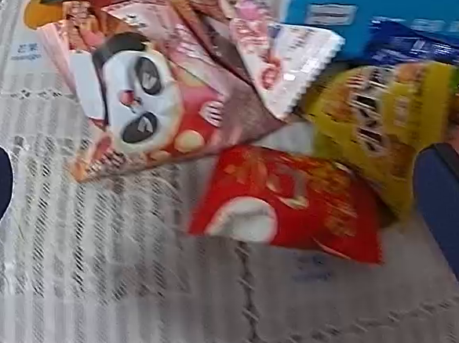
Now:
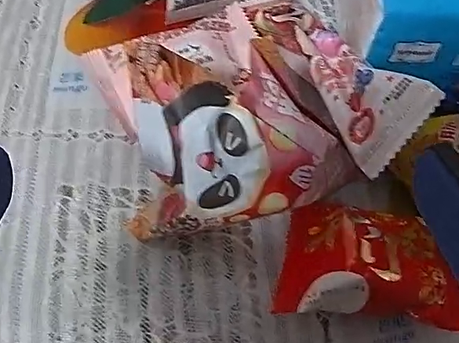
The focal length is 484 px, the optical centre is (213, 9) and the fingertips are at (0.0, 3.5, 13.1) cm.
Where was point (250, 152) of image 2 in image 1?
[164, 90]
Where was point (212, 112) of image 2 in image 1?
[131, 55]
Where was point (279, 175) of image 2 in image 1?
[192, 112]
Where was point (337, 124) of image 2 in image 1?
[251, 73]
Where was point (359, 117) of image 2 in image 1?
[270, 67]
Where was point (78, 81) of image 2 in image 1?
[33, 51]
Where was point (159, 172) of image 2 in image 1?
[93, 118]
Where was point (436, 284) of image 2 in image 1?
[344, 216]
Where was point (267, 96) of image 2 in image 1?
[180, 44]
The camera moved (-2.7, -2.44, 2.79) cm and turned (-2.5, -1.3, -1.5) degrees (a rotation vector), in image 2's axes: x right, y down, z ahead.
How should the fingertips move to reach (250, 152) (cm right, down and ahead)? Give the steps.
Match in image 1: (164, 90)
Lens distortion: small
With the camera's turn undone = (164, 90) rotated by (2.5, 1.3, 1.5) degrees = (174, 67)
Disparity in y = 67 − 152 = -85 px
Pixels from centre = 67 − 9 = 58 px
Depth = (focal length × move down − pixels from centre × move ahead) ÷ disparity = (484 × (-2.44) − 58 × 2.79) ÷ (-85) = (-1180.96 − 161.82) ÷ (-85) = -1342.78 ÷ (-85) = 15.8 cm
Right of the camera ≈ 1.3 cm
Down from the camera ≈ 4.9 cm
From the fingertips = (right, down, depth) − fingertips = (1.3, 4.9, 15.8) − (0.0, 3.5, 13.1) = (1.3, 1.4, 2.7) cm
Between the fingers? no
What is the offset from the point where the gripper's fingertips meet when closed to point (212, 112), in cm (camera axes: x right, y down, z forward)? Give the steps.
Match in image 1: (131, 55)
Lens distortion: small
With the camera's turn undone = (131, 55) rotated by (2.5, 1.3, 1.5) degrees = (142, 32)
Disparity in y = 32 − 112 = -80 px
Pixels from centre = 32 − 9 = 23 px
Depth = (focal length × move down − pixels from centre × move ahead) ÷ disparity = (484 × (-2.44) − 23 × 2.79) ÷ (-80) = (-1180.96 − 64.17) ÷ (-80) = -1245.13 ÷ (-80) = 15.6 cm
Right of the camera = (x − centre x) × depth ÷ focal length = (212 − 213) × 15.6 ÷ 484 = 0.0 cm
Down from the camera = (y − centre y) × depth ÷ focal length = (112 − 9) × 15.6 ÷ 484 = 3.3 cm
From the fingertips = (right, down, depth) − fingertips = (0.0, 3.3, 15.6) − (0.0, 3.5, 13.1) = (0.0, -0.2, 2.5) cm
Between the fingers? no
